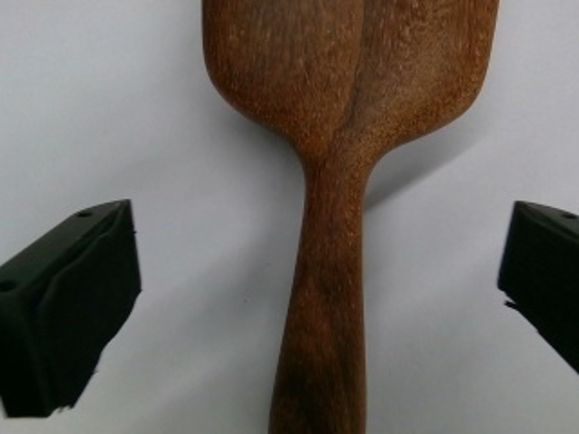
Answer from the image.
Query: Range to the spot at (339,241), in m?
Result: 0.113 metres or so.
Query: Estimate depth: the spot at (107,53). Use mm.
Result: Roughly 143 millimetres.
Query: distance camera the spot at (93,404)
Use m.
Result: Somewhere near 0.138 metres.
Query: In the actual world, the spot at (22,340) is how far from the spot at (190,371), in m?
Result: approx 0.088 metres
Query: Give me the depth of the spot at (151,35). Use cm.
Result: It's about 14.3 centimetres away.
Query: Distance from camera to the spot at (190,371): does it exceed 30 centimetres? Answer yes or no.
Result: no
